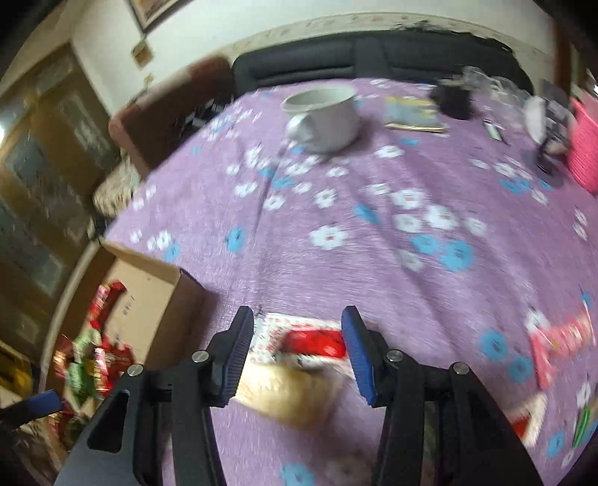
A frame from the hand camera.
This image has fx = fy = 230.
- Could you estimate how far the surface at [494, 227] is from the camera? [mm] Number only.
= 142
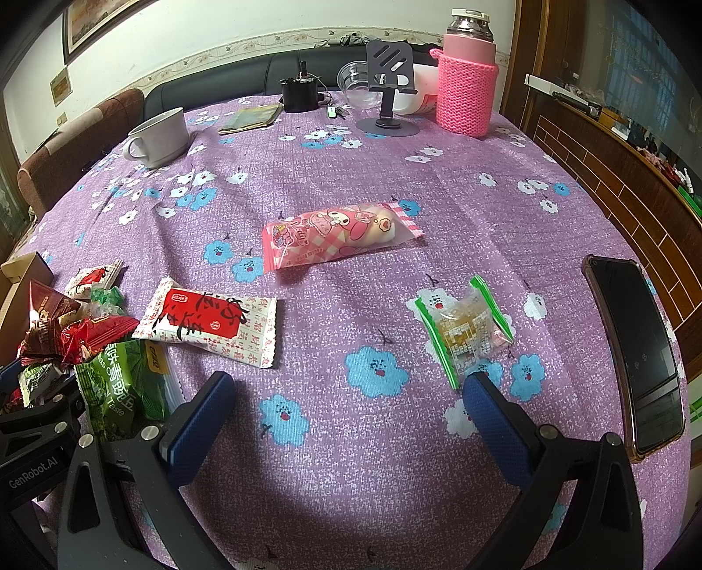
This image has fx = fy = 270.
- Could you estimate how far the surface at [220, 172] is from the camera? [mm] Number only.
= 221
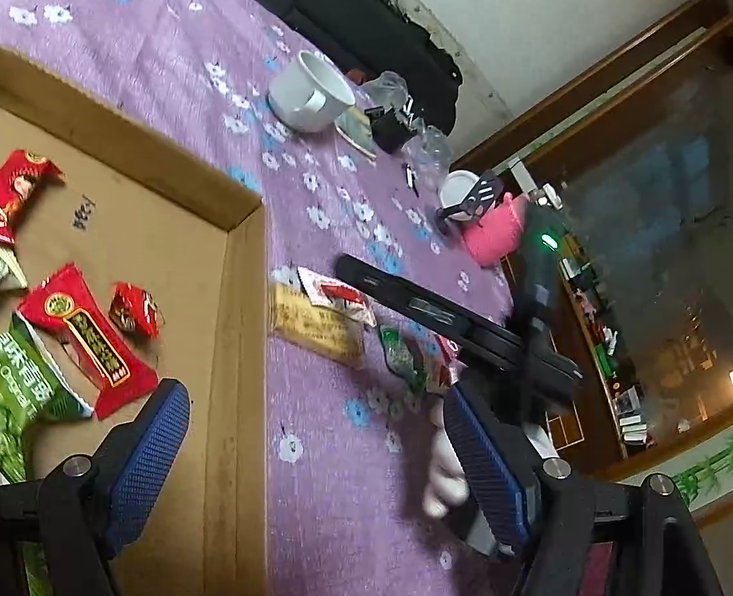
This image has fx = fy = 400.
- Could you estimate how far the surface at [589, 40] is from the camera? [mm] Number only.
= 1489
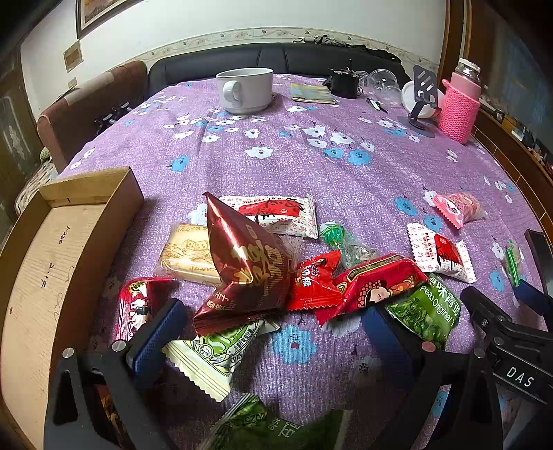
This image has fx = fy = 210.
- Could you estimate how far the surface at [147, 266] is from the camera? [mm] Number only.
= 128
